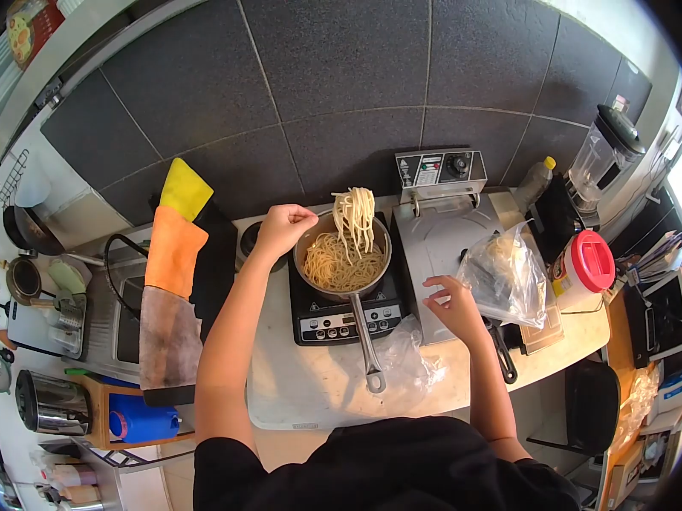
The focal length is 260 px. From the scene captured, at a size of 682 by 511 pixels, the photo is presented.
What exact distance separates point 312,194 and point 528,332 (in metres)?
0.67

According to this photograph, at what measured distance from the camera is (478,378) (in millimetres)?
323

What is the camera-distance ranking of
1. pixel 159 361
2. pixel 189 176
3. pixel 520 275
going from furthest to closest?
pixel 189 176
pixel 520 275
pixel 159 361

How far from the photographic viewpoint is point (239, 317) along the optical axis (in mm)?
325

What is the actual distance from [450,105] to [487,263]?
34.1 cm

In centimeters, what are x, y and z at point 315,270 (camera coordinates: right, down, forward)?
(-6.2, 3.5, 63.3)

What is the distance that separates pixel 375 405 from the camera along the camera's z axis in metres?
0.55

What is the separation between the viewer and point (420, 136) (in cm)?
54.2

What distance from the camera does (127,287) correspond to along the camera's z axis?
0.72 m

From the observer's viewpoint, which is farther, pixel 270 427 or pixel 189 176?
pixel 270 427

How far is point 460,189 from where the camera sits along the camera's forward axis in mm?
562

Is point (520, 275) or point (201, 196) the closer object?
point (520, 275)

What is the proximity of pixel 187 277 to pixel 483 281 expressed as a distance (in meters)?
0.59

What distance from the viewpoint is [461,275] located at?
18.80 inches

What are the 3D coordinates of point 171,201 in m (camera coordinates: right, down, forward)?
(-0.334, -0.109, 0.433)

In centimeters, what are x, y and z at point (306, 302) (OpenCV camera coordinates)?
(-8.2, 11.4, 62.7)

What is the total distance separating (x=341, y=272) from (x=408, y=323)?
0.20m

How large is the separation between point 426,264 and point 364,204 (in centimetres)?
22.4

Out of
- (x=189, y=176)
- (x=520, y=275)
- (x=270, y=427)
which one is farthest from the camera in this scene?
(x=270, y=427)

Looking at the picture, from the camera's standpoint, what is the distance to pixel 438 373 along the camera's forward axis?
51.8 cm

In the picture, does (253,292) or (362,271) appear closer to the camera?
(253,292)

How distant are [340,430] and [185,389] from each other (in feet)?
1.11

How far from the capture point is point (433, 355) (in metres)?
0.60
